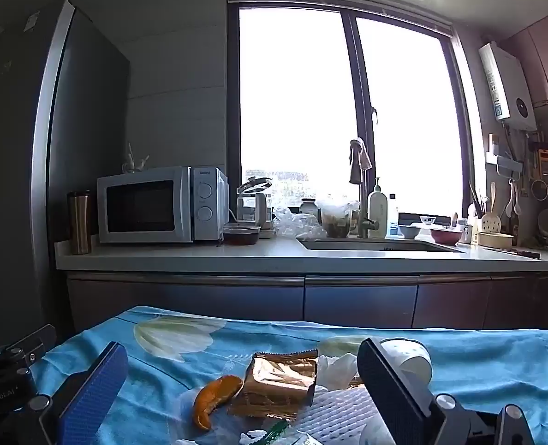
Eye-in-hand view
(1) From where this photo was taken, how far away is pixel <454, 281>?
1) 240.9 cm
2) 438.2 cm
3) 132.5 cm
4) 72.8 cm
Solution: 4
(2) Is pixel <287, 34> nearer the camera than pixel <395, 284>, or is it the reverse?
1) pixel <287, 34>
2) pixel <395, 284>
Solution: 2
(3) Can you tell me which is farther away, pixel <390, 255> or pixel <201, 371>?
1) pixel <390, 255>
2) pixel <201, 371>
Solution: 1
